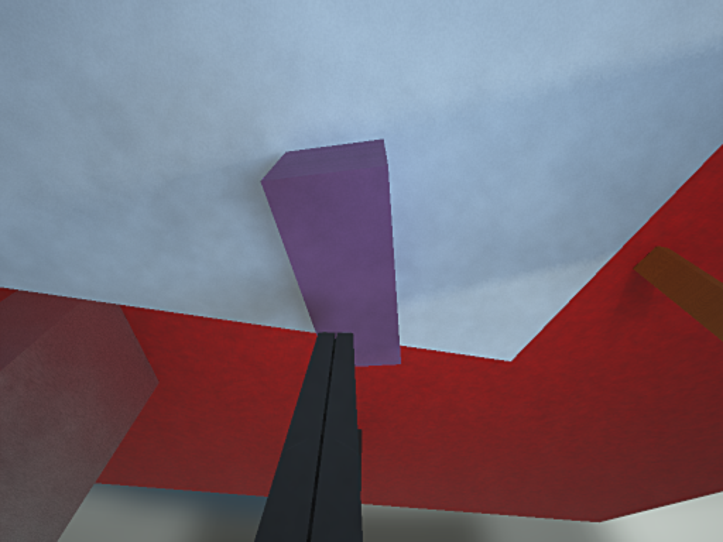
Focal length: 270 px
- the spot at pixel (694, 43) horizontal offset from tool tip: 14 centimetres to the right.
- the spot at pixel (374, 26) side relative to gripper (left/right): Right.
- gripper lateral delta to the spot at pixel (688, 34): 13 centimetres to the right.
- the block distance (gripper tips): 4 centimetres.
